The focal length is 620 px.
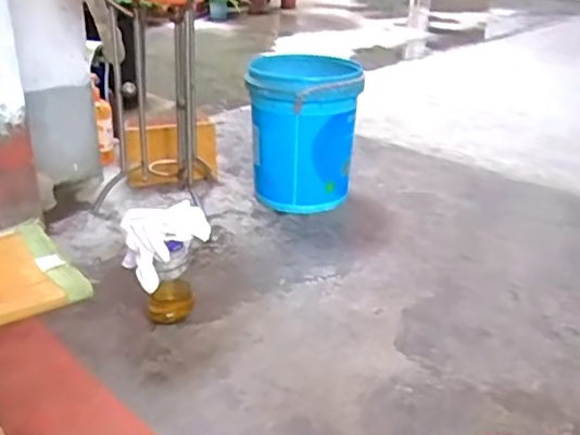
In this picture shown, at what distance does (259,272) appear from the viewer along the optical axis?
4.556 feet

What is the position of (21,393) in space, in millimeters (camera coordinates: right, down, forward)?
(-432, 282, 990)

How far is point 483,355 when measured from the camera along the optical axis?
1.149 meters

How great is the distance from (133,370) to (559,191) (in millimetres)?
1388

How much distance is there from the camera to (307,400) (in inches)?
39.80

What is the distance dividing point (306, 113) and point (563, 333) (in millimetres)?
751

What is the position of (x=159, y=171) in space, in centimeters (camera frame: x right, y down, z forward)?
(-35.1, -12.4, 165.2)

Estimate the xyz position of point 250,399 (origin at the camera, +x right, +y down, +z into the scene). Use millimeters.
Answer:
(-66, 301, 1020)

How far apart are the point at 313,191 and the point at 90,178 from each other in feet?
2.268

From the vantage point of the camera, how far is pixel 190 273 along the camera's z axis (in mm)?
1314

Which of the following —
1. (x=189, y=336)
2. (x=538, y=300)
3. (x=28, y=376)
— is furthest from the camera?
(x=538, y=300)

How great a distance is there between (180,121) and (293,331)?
24.98 inches

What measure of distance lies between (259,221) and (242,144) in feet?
1.710

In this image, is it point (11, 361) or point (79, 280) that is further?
point (11, 361)

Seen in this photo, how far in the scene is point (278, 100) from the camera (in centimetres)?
153.1

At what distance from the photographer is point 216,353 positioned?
1120 mm

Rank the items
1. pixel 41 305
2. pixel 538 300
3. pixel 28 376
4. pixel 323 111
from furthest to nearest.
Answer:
pixel 323 111 > pixel 538 300 > pixel 28 376 > pixel 41 305

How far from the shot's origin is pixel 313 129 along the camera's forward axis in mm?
1540

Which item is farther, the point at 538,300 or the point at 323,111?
the point at 323,111

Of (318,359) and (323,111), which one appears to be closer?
(318,359)

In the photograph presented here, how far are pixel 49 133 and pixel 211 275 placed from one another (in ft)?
2.298

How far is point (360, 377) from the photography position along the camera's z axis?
1068 millimetres

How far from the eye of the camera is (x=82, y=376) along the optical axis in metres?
1.048
